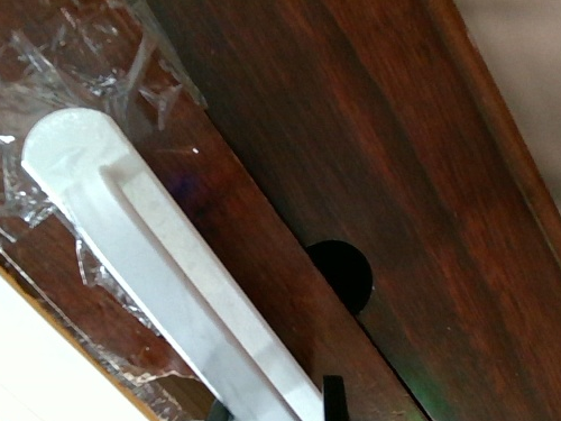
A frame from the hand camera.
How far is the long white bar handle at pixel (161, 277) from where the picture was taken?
About 12.4 cm from the camera.
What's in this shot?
A close-up of dark reddish-brown wood panels with a round dark hole at the seam, a long white bar with a rounded end lying diagonally across, and some crinkled clear plastic film on the left.
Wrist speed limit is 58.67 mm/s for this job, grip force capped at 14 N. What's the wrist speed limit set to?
58.67 mm/s
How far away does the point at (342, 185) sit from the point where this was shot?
It's roughly 19.1 cm from the lens.
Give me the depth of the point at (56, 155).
12.4 cm, roughly.
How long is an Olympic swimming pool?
50 metres
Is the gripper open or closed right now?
Can't tell, since too little of the gripper is in view.
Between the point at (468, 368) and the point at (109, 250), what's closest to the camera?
the point at (109, 250)
